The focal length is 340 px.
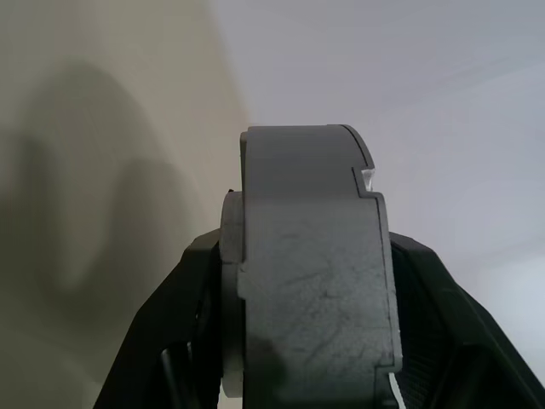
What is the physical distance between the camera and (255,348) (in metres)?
0.060

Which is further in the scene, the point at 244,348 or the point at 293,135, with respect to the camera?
the point at 293,135

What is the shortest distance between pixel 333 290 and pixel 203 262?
2.8 centimetres

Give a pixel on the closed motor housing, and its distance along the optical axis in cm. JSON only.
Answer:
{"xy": [306, 272], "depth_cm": 6.4}

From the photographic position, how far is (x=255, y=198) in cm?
6.7

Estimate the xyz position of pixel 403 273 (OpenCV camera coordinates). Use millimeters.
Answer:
(27, 14, 71)

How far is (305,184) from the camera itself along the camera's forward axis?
2.76 inches

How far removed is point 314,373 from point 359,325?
1.2 centimetres

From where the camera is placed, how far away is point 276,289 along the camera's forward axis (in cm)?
6.3

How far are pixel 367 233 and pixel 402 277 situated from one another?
1.3 centimetres

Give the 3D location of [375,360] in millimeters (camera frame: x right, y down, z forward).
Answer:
(18, 27, 60)

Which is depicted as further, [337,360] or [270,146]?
[270,146]

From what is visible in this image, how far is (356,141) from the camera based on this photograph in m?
0.083

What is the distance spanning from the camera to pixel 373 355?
0.197ft

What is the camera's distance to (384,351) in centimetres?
6.0

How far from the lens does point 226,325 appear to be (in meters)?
0.071
